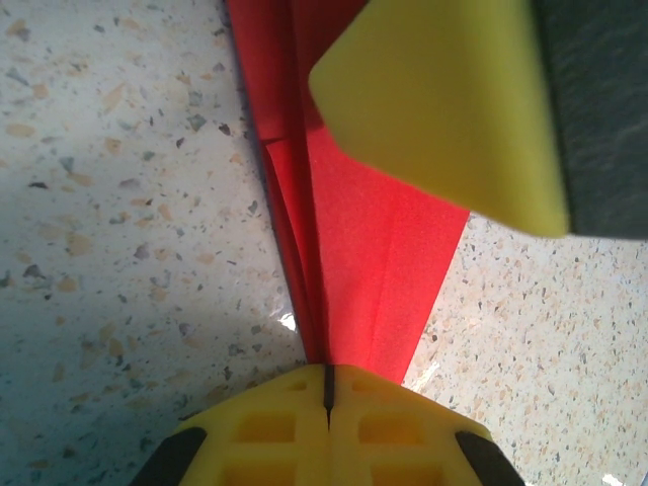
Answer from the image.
### How far is the surface at (85, 421) from me, looking through this camera, in meters?
0.07

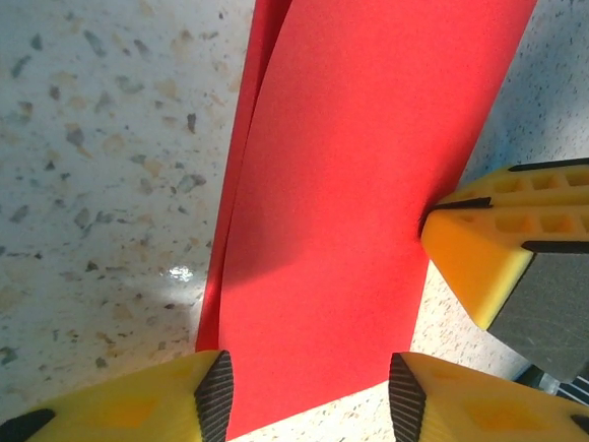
### How far is the surface at (295, 316) from me, looking through this camera, in meters?
0.12

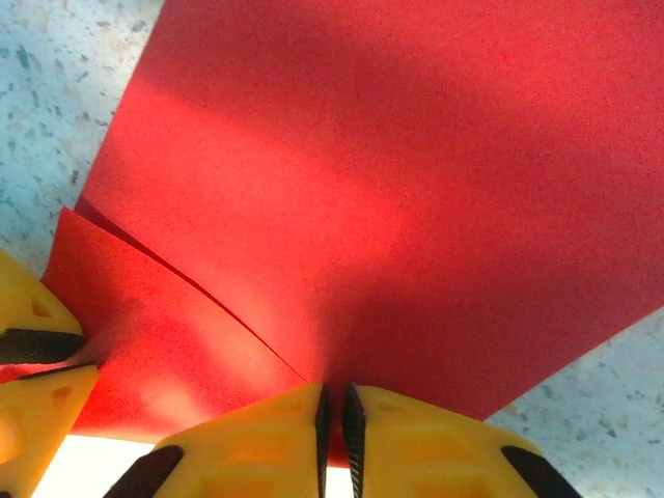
### How far is the surface at (458, 149) from me, looking through this camera, in meters?
0.07

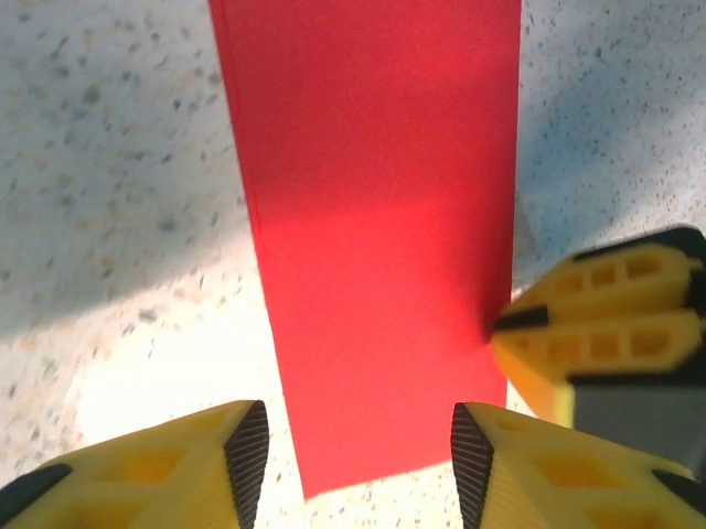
### How far is the surface at (289, 453) from me, looking through this camera, in meters?
0.16

